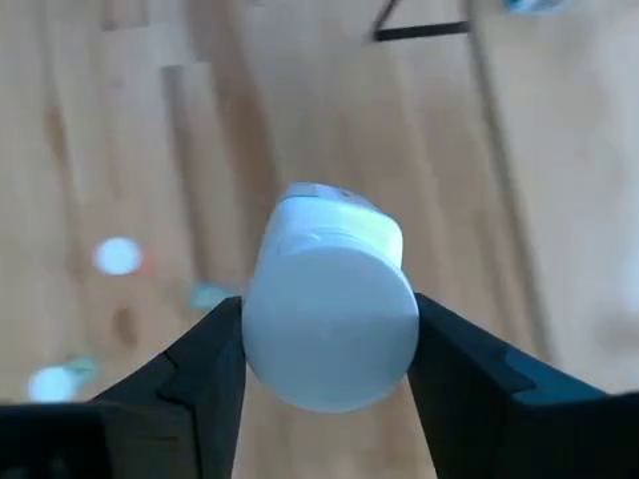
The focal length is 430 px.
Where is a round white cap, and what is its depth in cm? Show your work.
Pixel: (330, 305)
Opposite edges: (242, 323), (417, 323)
Size in pixels = 417 - 242 = 175 px
Real size ≈ 3.7 cm
Depth = focal length * real size / size in pixels = 430 * 3.7 / 175 = 9.1 cm
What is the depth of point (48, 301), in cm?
35.4
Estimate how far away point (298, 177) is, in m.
0.39
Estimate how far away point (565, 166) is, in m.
0.42
